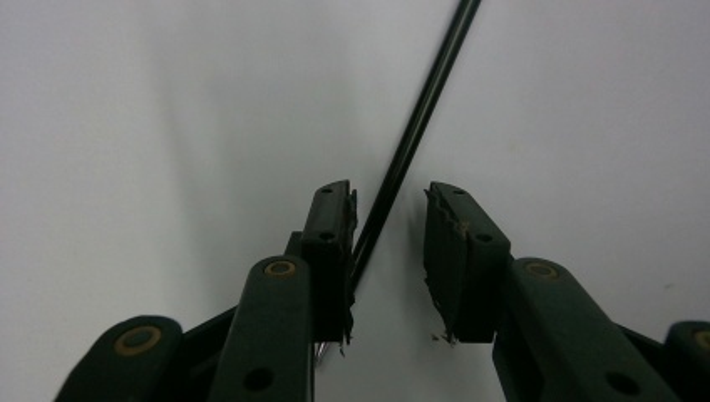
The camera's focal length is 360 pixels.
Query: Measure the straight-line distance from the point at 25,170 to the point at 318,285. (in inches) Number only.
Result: 5.9
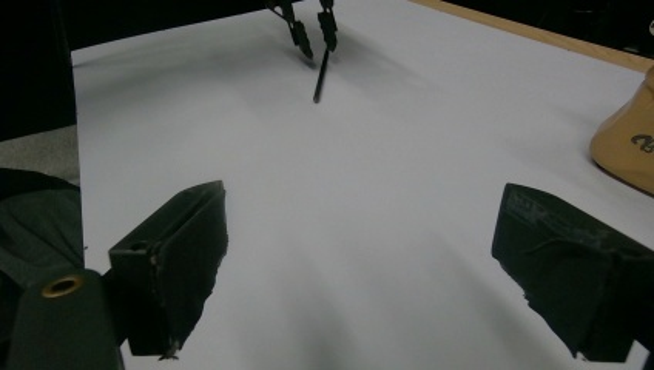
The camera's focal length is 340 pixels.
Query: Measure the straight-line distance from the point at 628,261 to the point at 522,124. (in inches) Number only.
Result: 10.0
